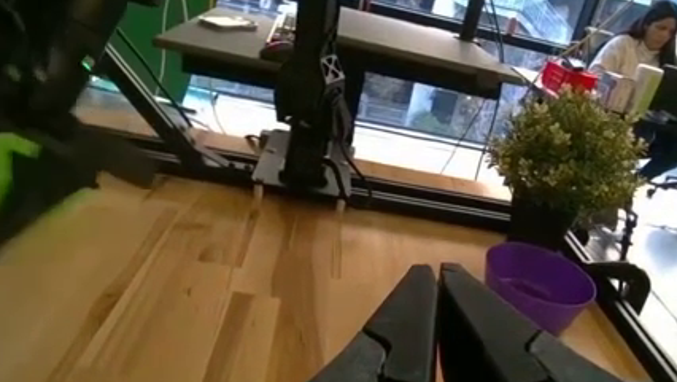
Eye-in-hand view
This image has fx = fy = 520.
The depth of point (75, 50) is 0.33 meters.
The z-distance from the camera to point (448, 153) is 3.33 meters.
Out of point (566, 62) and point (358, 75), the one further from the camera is point (566, 62).
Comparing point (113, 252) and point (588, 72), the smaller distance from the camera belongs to point (113, 252).
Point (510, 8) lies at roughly 3.33 meters from the camera.
